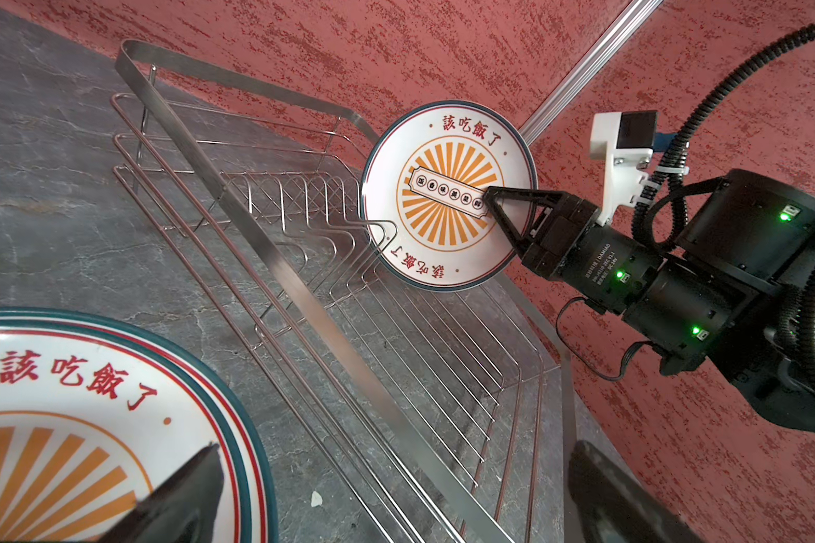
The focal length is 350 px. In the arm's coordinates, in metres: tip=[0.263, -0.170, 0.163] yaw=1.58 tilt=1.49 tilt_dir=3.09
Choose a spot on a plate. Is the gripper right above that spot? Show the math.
Plate: pixel (453, 150)
Where the gripper would land: below the image
Gap right in the image ≈ 0.054 m
Gap up in the image ≈ 0.310 m
Image right, in the arm's axes = (cos(yaw), sin(yaw)) = (cos(1.58), sin(1.58)) = (-0.009, 1.000)
Image up, in the arm's axes = (-sin(yaw), cos(yaw)) = (-1.000, -0.009)
Move = gap right · image right + gap up · image up = 0.054 · (-0.009, 1.000) + 0.310 · (-1.000, -0.009) = (-0.310, 0.051) m
New position = tip + move = (0.263, -0.170) + (-0.310, 0.051) = (-0.047, -0.119) m
Length of the move = √((-0.310)² + 0.051²) = 0.314 m
Lined up (within 0.02 m)? 0.314 ≥ 0.02, so no
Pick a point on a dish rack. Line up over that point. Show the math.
Dish rack: pixel (422, 383)
Where the gripper would land: below the image
Gap right in the image ≈ 0.152 m
Gap up in the image ≈ 0.200 m
Image right, in the arm's axes = (cos(yaw), sin(yaw)) = (cos(1.58), sin(1.58)) = (-0.009, 1.000)
Image up, in the arm's axes = (-sin(yaw), cos(yaw)) = (-1.000, -0.009)
Move = gap right · image right + gap up · image up = 0.152 · (-0.009, 1.000) + 0.200 · (-1.000, -0.009) = (-0.201, 0.150) m
New position = tip + move = (0.263, -0.170) + (-0.201, 0.150) = (0.062, -0.020) m
Length of the move = √((-0.201)² + 0.150²) = 0.251 m
Lined up before moving (within 0.02 m)? 0.251 ≥ 0.02, so no
